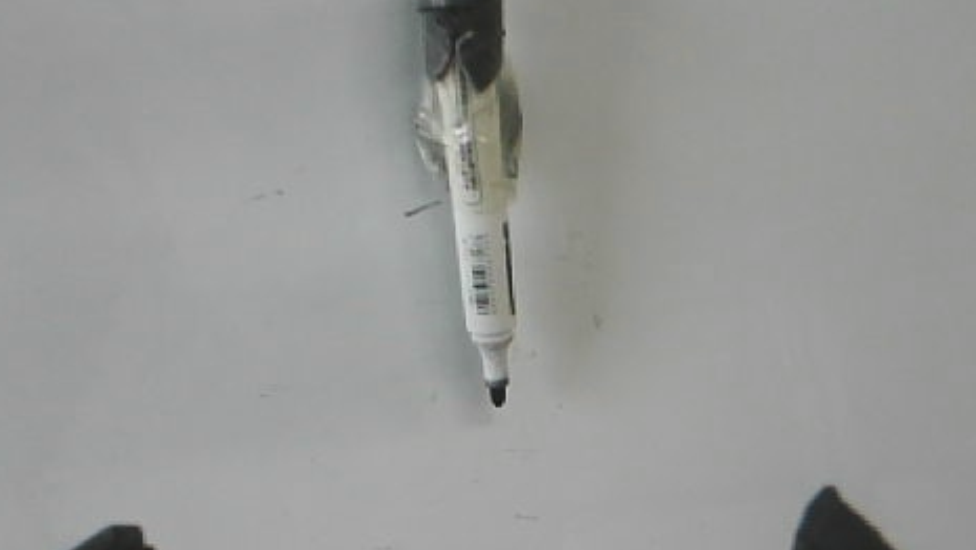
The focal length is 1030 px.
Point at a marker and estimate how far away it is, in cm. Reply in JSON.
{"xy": [467, 122], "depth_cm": 26.8}
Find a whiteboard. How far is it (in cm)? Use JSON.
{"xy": [131, 278], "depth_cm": 30.1}
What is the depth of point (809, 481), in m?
0.34
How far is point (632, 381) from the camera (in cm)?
32.4
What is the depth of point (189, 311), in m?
0.31
